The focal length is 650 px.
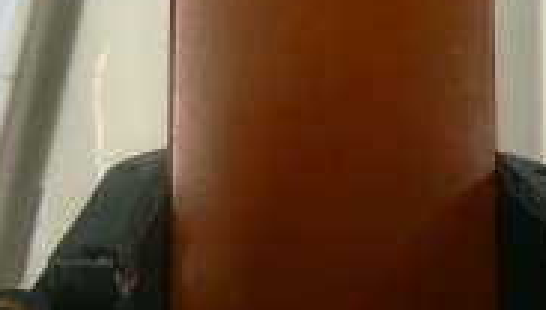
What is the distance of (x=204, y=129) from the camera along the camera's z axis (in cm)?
8.2

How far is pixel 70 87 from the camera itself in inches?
9.61

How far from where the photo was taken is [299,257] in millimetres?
81

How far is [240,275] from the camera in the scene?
8.0 cm

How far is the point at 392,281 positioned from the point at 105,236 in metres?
0.036

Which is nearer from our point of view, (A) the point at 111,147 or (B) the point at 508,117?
(A) the point at 111,147

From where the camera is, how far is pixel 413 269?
0.082 meters

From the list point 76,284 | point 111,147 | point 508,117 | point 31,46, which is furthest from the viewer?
point 508,117

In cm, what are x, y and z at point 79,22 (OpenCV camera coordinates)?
(-7.5, -5.1, 25.1)

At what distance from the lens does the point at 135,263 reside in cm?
6.9

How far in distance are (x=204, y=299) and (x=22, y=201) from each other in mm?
168

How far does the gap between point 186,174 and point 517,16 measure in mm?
244

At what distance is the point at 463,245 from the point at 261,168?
2.8cm

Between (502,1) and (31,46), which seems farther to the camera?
(502,1)

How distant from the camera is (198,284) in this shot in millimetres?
80

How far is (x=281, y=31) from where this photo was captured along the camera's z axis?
83 millimetres

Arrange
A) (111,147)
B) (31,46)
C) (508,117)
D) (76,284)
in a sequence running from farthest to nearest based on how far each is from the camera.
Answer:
(508,117), (111,147), (31,46), (76,284)

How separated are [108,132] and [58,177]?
0.082 ft

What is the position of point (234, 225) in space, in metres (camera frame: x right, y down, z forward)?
(-0.005, 0.009, 0.081)

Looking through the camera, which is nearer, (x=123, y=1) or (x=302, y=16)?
(x=302, y=16)

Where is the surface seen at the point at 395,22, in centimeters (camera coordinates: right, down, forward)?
(1.6, -1.7, 8.4)

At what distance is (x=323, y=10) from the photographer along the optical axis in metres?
0.084
